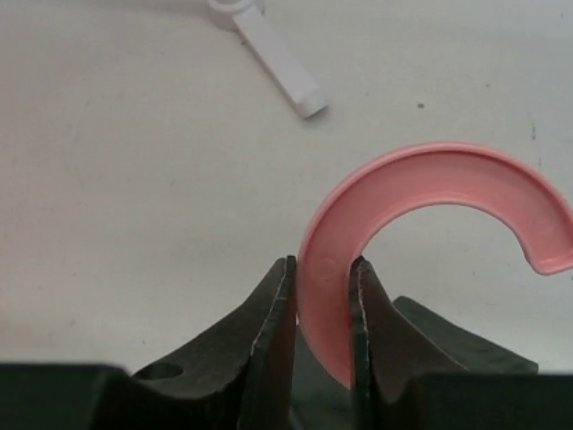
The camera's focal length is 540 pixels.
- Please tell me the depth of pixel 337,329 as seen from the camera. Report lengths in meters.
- about 0.147 m
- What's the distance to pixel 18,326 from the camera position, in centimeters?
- about 48.6 cm
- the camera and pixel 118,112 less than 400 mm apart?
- no
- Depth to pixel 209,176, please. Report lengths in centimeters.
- about 52.8 cm
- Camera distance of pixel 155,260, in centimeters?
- about 49.7 cm
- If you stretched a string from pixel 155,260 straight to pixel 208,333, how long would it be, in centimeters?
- about 41.2 cm
